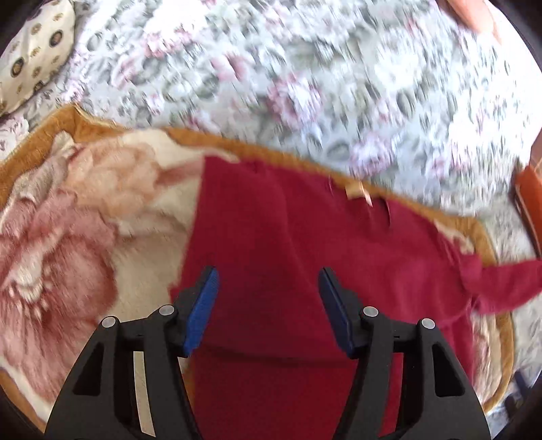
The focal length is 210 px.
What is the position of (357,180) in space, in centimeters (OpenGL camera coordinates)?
(15.4, 7.1, -33.4)

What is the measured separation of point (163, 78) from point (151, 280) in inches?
11.85

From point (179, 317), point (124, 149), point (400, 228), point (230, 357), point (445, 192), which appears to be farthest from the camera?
point (445, 192)

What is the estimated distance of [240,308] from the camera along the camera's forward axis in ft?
0.46

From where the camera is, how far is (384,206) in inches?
11.31

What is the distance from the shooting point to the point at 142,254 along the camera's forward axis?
157mm

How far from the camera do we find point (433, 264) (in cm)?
22.2

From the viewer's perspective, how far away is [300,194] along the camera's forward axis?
0.781 feet

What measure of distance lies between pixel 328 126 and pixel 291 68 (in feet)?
0.35

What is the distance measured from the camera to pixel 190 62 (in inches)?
9.25

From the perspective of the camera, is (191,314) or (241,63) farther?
(241,63)

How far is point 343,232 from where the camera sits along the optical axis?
221 millimetres

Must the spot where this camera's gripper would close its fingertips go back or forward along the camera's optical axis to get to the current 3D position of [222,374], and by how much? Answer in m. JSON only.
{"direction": "back", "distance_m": 0.020}

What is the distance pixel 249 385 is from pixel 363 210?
24.2 cm

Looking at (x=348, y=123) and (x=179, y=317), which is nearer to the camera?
(x=179, y=317)

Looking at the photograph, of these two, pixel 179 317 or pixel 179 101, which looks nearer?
pixel 179 317

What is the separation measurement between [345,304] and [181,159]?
0.828 ft

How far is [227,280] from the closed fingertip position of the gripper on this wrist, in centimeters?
3.9

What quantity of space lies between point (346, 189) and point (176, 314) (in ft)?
0.92

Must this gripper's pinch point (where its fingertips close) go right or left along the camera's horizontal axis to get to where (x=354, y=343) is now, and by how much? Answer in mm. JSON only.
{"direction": "right", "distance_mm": 32}

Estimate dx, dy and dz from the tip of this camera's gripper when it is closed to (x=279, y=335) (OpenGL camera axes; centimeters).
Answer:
(0.8, -4.6, -0.2)

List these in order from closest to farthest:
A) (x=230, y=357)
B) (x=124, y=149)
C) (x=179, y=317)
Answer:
(x=179, y=317) → (x=230, y=357) → (x=124, y=149)

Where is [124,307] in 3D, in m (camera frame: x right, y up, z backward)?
(-0.113, -0.067, -0.124)

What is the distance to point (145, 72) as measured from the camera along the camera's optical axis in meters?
0.23

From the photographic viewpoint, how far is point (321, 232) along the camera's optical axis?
8.30 inches

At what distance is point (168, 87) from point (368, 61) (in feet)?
1.06

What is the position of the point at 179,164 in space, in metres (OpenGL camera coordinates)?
(-0.114, 0.073, -0.242)
